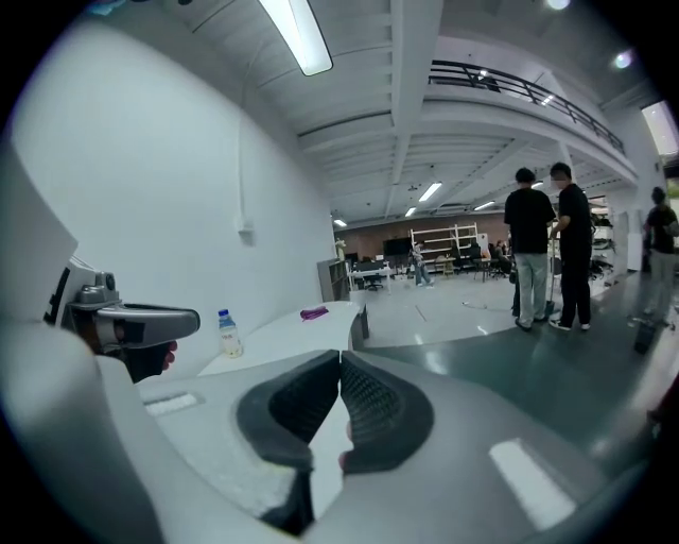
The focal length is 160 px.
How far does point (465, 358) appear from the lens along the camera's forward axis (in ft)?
4.084

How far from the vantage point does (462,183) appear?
3.223m

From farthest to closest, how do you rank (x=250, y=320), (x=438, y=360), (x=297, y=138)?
1. (x=297, y=138)
2. (x=438, y=360)
3. (x=250, y=320)

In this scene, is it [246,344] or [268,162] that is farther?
[268,162]

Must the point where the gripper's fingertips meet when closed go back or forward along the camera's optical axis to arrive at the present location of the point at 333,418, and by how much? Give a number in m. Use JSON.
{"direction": "forward", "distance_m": 0.178}

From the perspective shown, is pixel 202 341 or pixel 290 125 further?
pixel 290 125

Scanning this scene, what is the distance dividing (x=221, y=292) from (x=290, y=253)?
27.57 inches

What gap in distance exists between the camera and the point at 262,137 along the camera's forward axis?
94.4cm

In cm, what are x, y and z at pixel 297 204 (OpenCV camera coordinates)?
(-42.7, -65.2, 147.6)

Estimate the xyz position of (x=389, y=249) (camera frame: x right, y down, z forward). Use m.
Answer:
(1.614, -0.720, 5.145)

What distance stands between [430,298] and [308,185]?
359.7cm

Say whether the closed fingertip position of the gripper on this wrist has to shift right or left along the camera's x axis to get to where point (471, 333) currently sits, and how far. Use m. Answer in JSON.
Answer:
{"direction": "right", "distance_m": 1.902}

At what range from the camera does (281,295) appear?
1.103 m

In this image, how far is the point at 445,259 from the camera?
4854mm

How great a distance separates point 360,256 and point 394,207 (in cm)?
195.0

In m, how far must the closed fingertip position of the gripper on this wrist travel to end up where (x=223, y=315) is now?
0.634

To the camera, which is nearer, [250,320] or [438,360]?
[250,320]

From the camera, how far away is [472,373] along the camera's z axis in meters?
1.032

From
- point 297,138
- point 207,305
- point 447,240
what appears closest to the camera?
point 207,305

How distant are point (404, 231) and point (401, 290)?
1948 mm

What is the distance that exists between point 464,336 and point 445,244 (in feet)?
12.769

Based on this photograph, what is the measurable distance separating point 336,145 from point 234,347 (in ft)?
8.241

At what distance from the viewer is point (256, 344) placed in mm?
646

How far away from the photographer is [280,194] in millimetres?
1196

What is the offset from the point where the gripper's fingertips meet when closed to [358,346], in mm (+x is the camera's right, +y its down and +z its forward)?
(210, 860, 1705)

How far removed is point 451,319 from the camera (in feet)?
7.891

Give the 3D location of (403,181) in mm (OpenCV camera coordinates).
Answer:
(1319, -1894, 2996)
